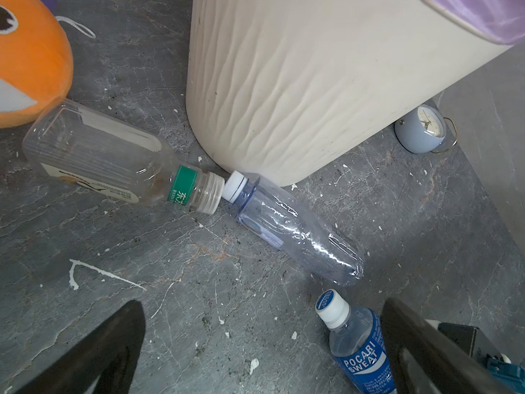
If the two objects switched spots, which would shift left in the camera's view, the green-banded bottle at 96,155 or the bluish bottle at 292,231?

the bluish bottle

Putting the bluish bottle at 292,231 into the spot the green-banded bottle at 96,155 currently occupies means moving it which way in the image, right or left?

left

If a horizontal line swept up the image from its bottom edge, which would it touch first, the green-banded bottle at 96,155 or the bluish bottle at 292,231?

the bluish bottle

